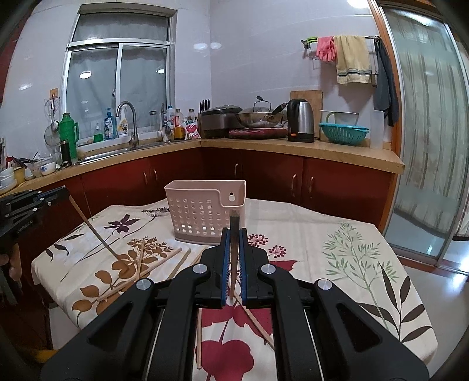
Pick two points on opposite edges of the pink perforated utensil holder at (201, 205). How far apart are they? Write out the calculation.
Actual size: about 15.8 cm
Edge pixels: (205, 180), (205, 244)
Size in the image = 244 - 180 = 64 px
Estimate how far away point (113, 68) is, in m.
1.114
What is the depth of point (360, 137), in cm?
76.0
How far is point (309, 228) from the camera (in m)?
0.470
